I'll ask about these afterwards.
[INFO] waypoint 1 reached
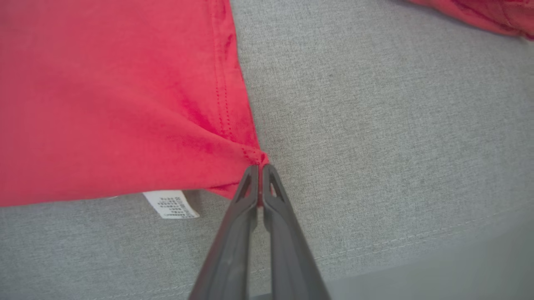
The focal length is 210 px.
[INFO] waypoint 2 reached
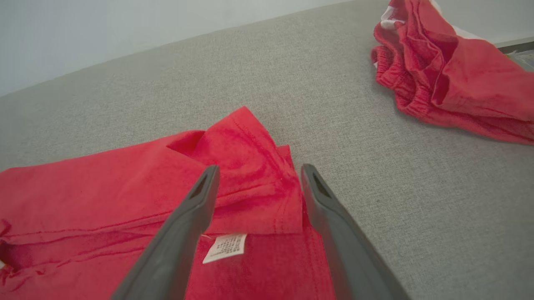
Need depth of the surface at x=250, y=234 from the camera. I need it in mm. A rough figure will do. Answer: 154
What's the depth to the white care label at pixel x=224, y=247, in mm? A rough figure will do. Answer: 136
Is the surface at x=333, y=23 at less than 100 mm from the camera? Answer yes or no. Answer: no
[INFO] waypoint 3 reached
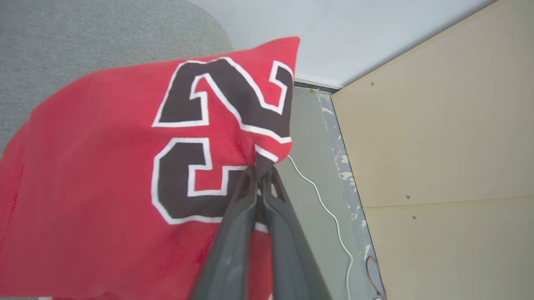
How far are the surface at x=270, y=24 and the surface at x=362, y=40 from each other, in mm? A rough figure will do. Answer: 325
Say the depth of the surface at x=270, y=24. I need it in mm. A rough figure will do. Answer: 510
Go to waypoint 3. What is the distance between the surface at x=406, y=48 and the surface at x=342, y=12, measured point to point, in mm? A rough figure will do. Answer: 384
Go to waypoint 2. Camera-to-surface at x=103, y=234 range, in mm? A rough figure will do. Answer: 163
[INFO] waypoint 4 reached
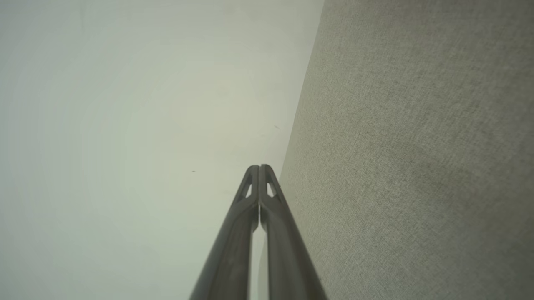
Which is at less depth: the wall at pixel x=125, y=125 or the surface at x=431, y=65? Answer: surface at x=431, y=65
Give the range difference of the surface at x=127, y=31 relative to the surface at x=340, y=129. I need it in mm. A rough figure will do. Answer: 193
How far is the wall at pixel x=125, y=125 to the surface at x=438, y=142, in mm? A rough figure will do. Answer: 615
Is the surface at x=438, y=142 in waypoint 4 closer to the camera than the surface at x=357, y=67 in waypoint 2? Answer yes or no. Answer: yes
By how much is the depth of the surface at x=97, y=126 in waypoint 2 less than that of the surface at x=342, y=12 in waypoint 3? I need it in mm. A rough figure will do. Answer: 281
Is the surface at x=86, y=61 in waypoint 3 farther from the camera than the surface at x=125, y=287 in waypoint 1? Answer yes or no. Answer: yes
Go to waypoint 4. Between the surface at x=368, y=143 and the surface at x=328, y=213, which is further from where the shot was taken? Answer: surface at x=328, y=213
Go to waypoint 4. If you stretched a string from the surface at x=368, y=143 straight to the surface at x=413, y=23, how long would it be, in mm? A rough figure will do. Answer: 103
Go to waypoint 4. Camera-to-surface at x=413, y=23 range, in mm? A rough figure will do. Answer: 159
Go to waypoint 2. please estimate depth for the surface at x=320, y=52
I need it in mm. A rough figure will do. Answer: 260
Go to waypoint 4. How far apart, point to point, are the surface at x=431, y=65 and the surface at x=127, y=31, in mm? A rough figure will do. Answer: 575
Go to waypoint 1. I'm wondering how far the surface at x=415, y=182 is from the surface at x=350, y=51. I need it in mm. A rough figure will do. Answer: 105
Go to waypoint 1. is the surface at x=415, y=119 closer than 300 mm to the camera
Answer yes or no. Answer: yes
